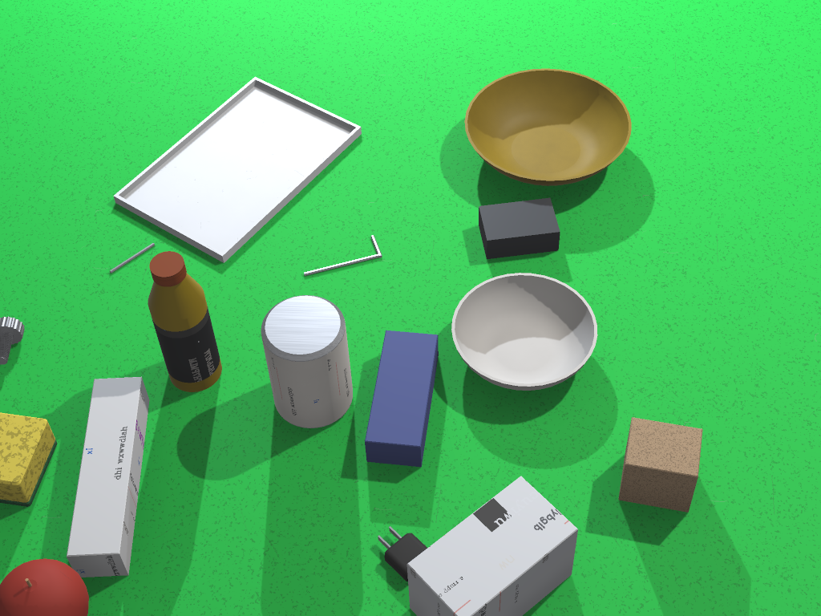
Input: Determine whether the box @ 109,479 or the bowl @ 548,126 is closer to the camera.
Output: The box is closer to the camera.
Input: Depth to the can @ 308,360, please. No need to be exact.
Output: I'd estimate 4 feet.
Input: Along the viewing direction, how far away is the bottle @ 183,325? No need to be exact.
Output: It's roughly 4 feet from the lens.
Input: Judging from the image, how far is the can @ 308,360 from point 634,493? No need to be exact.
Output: I get 1 foot.
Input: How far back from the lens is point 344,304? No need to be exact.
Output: It's 4 feet away.
